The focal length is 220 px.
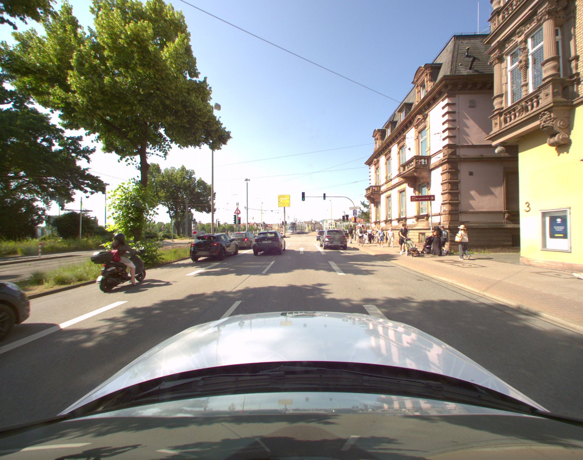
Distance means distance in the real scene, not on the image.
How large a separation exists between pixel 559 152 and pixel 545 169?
2.13 ft

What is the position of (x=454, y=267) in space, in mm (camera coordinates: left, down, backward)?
(-6129, 1466, -8390)

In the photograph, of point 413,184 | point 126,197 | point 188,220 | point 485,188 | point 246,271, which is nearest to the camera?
point 246,271

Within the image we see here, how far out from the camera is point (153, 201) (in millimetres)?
10597

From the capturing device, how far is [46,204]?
124ft

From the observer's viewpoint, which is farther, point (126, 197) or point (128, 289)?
point (126, 197)

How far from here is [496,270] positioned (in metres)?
7.48

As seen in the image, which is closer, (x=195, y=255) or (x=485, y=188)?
(x=195, y=255)

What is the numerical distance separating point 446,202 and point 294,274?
11316mm

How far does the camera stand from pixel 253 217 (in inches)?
2558

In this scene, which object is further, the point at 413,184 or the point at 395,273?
the point at 413,184

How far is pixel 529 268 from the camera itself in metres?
7.64

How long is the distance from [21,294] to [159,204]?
7638mm

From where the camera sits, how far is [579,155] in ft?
22.6

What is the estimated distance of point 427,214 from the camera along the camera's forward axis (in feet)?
49.5

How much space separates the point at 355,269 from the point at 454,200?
9114mm

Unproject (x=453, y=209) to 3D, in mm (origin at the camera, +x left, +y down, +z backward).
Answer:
(-9384, -1140, -12992)

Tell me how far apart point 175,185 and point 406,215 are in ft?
125

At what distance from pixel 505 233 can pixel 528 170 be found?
6.18 m

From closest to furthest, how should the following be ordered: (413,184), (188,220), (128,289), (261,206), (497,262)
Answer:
(128,289) → (497,262) → (413,184) → (188,220) → (261,206)

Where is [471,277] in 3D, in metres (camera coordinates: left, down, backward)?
(-5.33, 1.44, -6.60)

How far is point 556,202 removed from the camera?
7.51m

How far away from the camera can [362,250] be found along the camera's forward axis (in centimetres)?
1612
